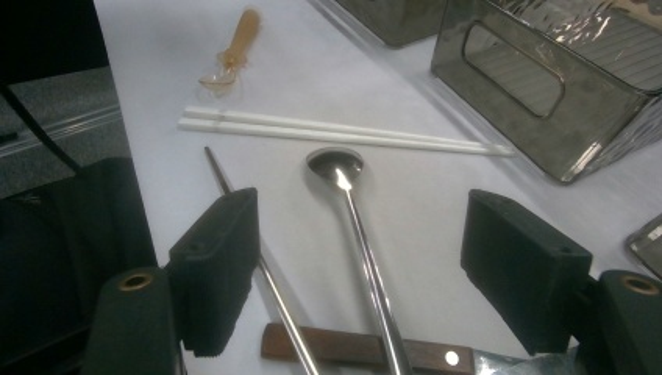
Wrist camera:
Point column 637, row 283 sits 62 mm from the camera.
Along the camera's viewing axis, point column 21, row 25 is 1004 mm out.
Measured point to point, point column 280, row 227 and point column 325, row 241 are 29 mm apart.
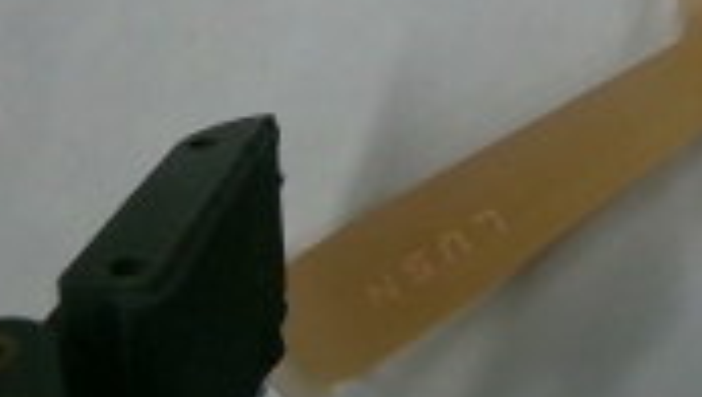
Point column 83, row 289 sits 69 mm from the camera.
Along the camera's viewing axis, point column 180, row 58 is 131 mm out.
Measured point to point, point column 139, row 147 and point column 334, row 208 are 30 mm apart.
